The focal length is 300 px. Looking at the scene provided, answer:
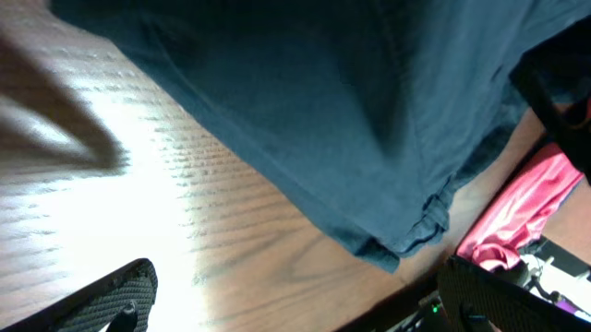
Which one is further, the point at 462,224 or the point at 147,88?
the point at 462,224

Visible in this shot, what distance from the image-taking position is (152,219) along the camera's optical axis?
12.2cm

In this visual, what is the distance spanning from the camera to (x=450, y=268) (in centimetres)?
8.9

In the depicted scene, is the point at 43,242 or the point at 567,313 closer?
the point at 567,313

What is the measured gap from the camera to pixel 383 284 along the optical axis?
35.3cm

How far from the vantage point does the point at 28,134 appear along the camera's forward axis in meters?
0.083

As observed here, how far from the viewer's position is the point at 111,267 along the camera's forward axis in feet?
0.408

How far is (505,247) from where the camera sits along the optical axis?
52.0cm

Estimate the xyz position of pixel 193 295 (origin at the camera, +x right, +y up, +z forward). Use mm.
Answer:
(-58, -72, 165)

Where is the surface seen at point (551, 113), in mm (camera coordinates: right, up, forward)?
(157, 33, 183)

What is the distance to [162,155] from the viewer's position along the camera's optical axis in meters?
0.109

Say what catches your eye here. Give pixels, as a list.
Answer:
- shorts (351, 111)

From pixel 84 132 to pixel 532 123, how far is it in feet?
1.322

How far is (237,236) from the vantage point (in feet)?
0.519

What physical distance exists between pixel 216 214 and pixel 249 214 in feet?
0.062

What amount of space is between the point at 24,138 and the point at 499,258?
61.2 cm

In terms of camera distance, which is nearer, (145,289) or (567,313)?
(567,313)

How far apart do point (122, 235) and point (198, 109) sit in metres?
0.061
